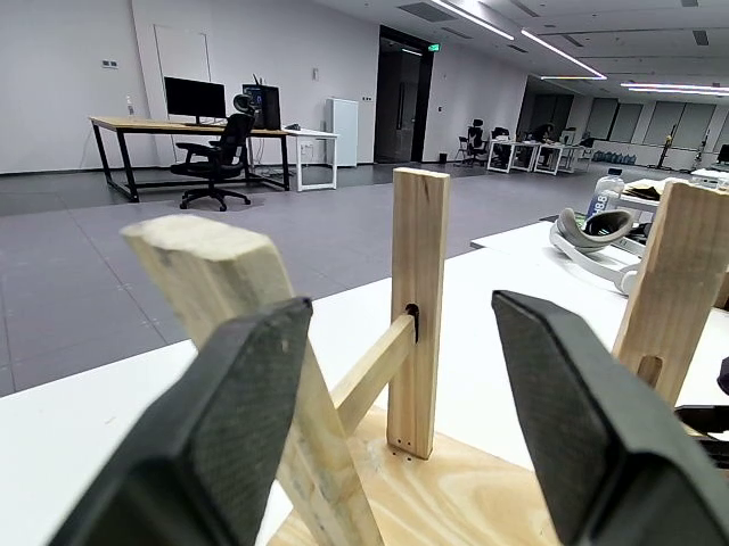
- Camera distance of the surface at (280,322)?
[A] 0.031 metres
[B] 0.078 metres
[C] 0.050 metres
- B
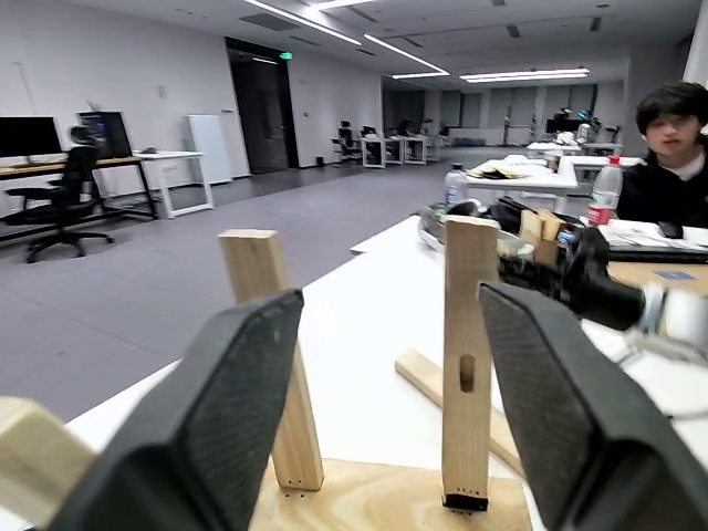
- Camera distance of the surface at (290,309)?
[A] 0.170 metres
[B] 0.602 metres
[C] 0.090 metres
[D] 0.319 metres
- C
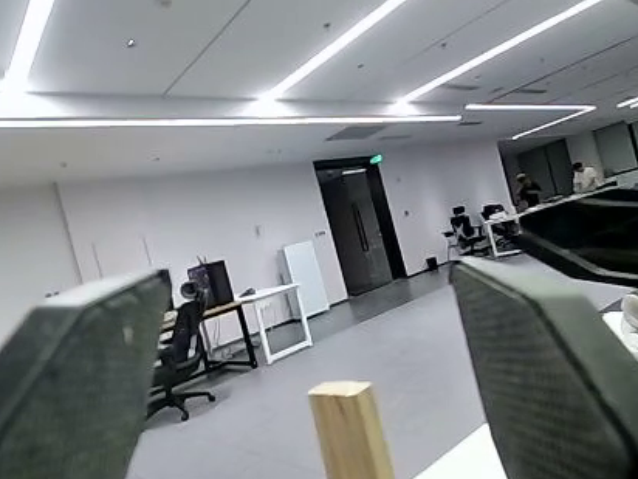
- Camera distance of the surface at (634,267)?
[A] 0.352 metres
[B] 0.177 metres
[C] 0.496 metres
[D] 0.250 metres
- B
